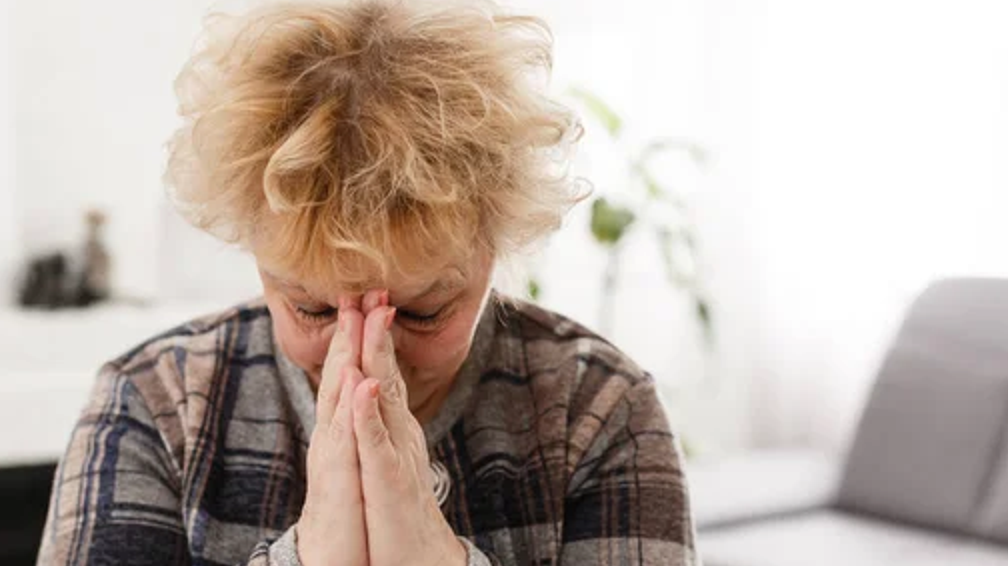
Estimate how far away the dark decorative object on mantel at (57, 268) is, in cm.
301.0
